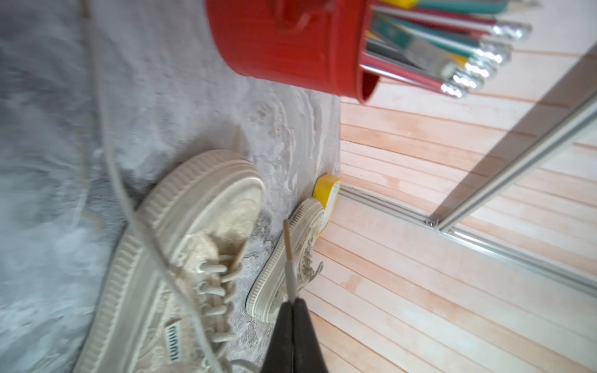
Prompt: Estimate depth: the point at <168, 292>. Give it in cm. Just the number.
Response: 13.9

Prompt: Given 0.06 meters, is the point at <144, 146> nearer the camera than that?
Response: No.

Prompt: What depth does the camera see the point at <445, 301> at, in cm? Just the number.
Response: 66.4

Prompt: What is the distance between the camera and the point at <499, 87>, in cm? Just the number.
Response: 34.6

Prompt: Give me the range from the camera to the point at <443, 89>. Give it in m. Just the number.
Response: 0.145

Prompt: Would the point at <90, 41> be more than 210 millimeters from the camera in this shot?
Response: No.

